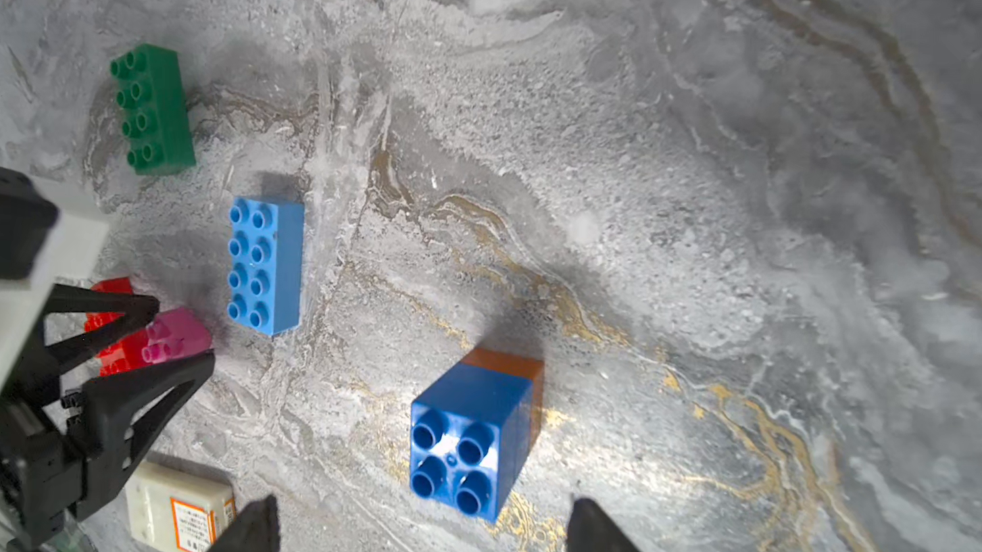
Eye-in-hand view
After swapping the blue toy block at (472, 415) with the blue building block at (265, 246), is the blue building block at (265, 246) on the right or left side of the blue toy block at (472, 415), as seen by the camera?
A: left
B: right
B
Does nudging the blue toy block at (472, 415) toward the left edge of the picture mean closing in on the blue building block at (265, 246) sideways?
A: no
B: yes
B
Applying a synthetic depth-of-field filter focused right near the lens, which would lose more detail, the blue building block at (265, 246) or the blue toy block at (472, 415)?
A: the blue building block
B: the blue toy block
A
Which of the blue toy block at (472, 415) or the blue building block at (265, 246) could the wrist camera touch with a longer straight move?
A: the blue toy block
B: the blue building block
B
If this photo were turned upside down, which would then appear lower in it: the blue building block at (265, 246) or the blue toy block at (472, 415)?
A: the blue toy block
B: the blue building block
B
